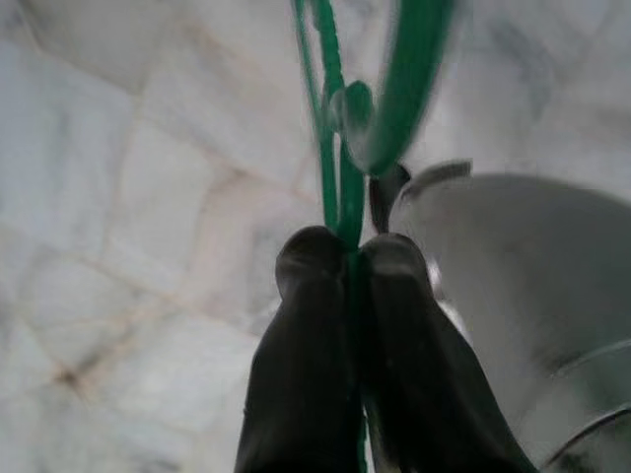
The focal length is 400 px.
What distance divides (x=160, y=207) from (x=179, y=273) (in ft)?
0.365

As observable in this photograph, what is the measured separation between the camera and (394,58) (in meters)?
0.075

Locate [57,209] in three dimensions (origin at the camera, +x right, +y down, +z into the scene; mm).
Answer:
(-422, -49, 649)

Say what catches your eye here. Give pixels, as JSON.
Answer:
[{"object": "thin green hanger", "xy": [345, 127]}]

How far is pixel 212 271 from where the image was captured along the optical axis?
2.124ft

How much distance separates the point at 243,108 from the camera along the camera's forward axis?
58.8cm

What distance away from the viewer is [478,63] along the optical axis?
551 mm

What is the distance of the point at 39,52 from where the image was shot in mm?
601

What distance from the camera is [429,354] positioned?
0.206 feet

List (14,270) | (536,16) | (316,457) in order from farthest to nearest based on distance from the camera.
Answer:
(14,270) > (536,16) > (316,457)

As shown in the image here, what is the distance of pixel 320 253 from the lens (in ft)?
0.284

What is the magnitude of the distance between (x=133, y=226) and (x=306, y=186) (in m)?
0.288

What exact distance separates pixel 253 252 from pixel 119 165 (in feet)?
0.824

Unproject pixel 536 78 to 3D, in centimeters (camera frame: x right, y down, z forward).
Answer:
(30.6, -22.3, 55.0)

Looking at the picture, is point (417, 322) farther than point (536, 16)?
No

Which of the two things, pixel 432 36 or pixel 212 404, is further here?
pixel 212 404

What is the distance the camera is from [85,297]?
67.9 cm

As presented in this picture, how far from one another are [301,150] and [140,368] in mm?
472
